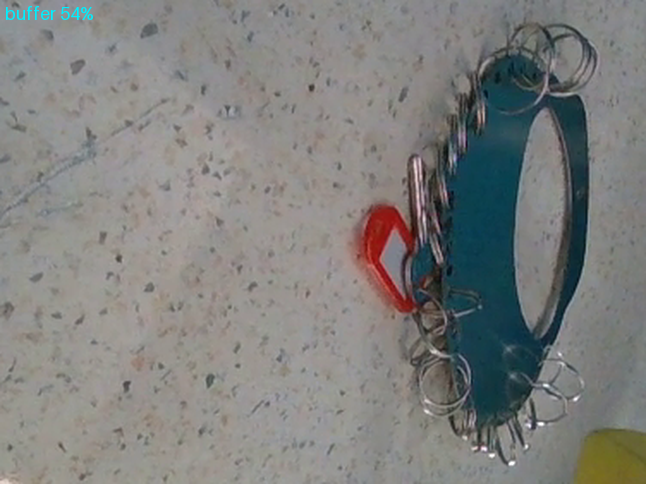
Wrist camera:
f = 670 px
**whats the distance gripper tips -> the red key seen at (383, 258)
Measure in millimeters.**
Around 137 millimetres

